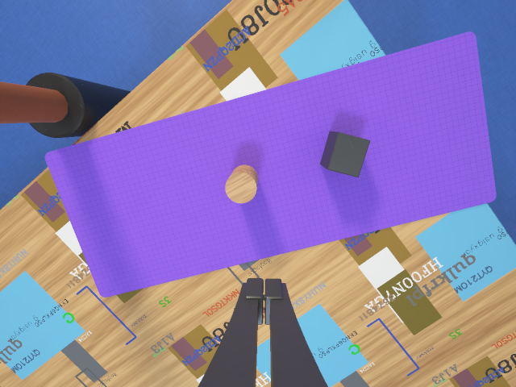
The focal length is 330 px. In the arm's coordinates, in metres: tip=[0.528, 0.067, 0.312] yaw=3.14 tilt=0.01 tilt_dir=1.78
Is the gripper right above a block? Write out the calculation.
Block: pixel (344, 153)
Going straight down, the gripper lands at: (264, 171)
Offset right in the picture ≈ 0.103 m
Offset up in the picture ≈ 0.032 m
Picture right, in the arm's axes = (cos(yaw), sin(yaw)) = (cos(3.14), sin(3.14)) = (-1.000, 0.002)
Picture up, in the arm's axes = (-sin(yaw), cos(yaw)) = (-0.002, -1.000)
Move = offset right * picture right + offset up * picture up = 0.103 * (-1.000, 0.002) + 0.032 * (-0.002, -1.000) = (-0.103, -0.032) m
New position = tip + move = (0.528, 0.067) + (-0.103, -0.032) = (0.425, 0.035) m
Distance to move = sqrt((-0.103)^2 + (-0.032)^2) = 0.108 m
Lined up (within 0.02 m)? 0.108 >= 0.02, so no
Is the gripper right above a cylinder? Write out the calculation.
Cylinder: pixel (242, 184)
Going straight down, the gripper lands at: (264, 171)
Offset right in the picture ≈ -0.029 m
Offset up in the picture ≈ -0.006 m
Picture right, in the arm's axes = (cos(yaw), sin(yaw)) = (cos(3.14), sin(3.14)) = (-1.000, 0.002)
Picture up, in the arm's axes = (-sin(yaw), cos(yaw)) = (-0.002, -1.000)
Move = offset right * picture right + offset up * picture up = -0.029 * (-1.000, 0.002) + (-0.006) * (-0.002, -1.000) = (0.029, 0.006) m
New position = tip + move = (0.528, 0.067) + (0.029, 0.006) = (0.557, 0.073) m
Distance to move = sqrt(0.029^2 + 0.006^2) = 0.030 m
Lined up (within 0.02 m)? 0.030 >= 0.02, so no
